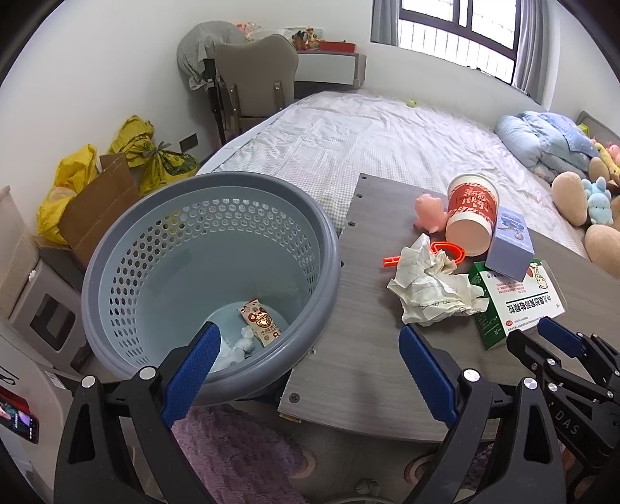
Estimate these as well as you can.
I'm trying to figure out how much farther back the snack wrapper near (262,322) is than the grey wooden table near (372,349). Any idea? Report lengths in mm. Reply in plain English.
Depth difference is 238mm.
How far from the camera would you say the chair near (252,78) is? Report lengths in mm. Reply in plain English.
The chair near (252,78) sits about 941mm away.
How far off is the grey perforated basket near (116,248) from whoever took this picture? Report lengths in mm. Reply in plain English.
Roughly 212mm.
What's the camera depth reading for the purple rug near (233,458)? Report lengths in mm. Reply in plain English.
Around 198mm.
